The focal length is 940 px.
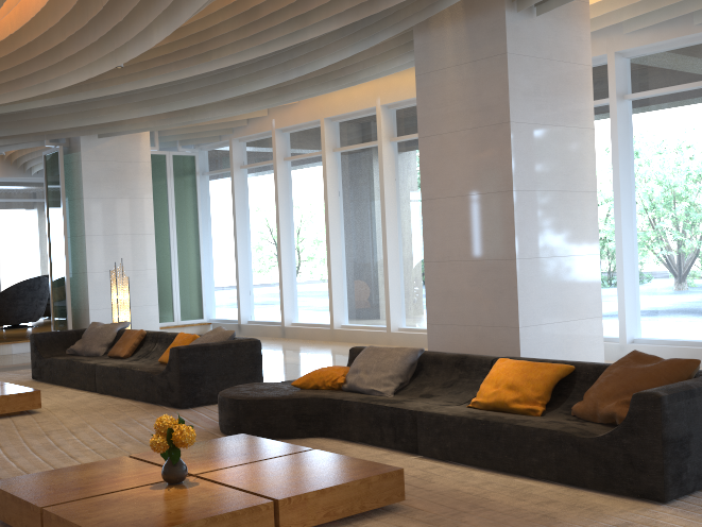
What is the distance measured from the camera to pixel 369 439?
6608 millimetres

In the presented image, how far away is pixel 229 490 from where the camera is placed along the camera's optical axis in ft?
15.4

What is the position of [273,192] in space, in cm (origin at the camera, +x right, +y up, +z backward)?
(-133, 122, -1639)

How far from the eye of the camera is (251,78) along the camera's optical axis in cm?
1201

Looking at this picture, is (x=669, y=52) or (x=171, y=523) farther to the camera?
(x=669, y=52)

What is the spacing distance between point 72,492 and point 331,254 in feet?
33.1

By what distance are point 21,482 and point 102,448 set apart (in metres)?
1.95

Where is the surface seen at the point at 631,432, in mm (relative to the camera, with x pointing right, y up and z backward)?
(1459, -883, -4816)

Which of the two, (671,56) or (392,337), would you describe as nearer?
(671,56)

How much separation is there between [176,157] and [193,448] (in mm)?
12452

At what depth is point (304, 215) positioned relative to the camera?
15.7 m

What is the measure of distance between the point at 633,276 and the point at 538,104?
2868 millimetres

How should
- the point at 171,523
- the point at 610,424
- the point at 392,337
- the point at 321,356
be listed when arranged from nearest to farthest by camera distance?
the point at 171,523, the point at 610,424, the point at 321,356, the point at 392,337

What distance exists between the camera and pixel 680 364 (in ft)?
17.4

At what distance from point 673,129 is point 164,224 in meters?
10.1

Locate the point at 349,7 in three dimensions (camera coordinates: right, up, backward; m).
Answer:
(-0.01, 2.36, -8.75)

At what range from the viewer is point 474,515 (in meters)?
4.74

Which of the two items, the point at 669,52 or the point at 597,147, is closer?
the point at 669,52

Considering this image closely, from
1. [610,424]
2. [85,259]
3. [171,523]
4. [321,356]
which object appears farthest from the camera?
[85,259]

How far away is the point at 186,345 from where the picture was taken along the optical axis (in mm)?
8823

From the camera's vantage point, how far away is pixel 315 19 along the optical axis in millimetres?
9021

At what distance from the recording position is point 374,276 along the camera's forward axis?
47.0ft

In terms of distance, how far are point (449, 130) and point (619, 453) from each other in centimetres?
483
